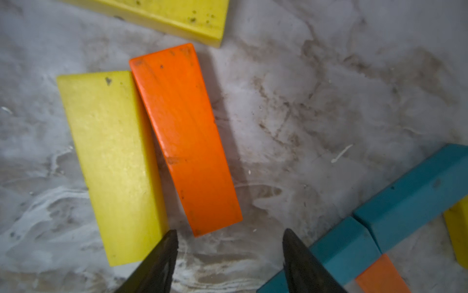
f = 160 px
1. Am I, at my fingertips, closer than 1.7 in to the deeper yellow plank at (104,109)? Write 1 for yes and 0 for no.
0
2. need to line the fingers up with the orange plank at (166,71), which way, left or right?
left
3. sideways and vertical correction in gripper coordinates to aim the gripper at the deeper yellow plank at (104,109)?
2.2 in to the left, then 2.7 in up
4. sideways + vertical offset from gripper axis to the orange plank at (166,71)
1.1 in to the left, then 3.3 in up
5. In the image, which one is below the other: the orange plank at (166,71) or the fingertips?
the fingertips
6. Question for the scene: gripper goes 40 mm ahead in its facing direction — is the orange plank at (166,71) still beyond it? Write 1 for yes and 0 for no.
0
